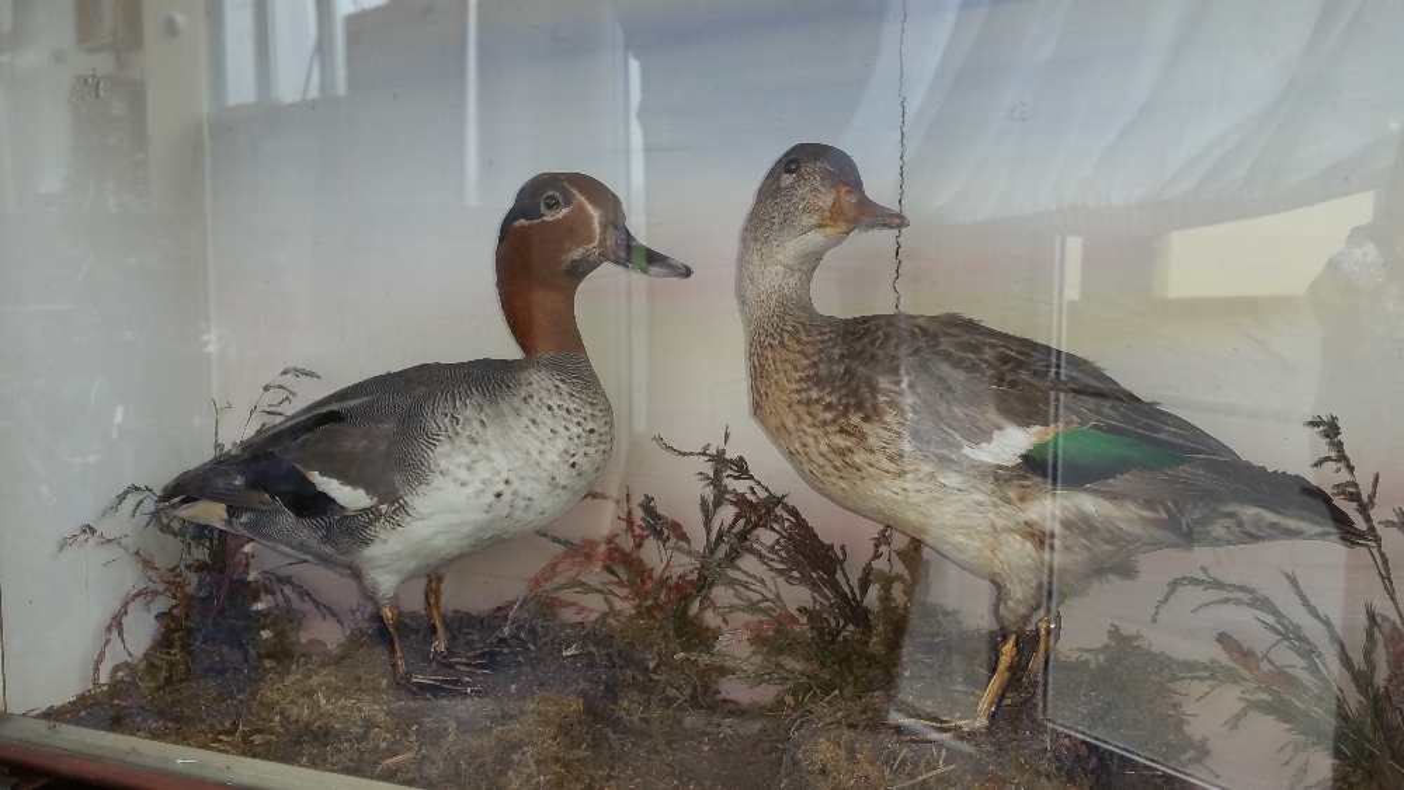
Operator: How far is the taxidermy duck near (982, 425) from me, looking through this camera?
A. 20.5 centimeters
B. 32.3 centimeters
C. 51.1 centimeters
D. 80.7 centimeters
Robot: C
